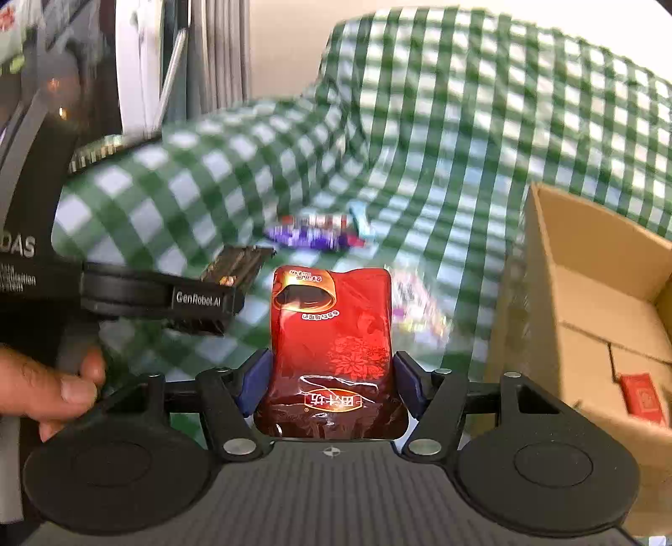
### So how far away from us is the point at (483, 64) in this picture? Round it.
45 cm

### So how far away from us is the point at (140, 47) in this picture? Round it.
68 cm

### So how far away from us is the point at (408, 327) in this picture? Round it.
30 cm

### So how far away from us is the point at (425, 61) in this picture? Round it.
50 cm

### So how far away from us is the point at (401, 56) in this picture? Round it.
52 cm

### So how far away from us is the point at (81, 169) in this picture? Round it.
23 cm

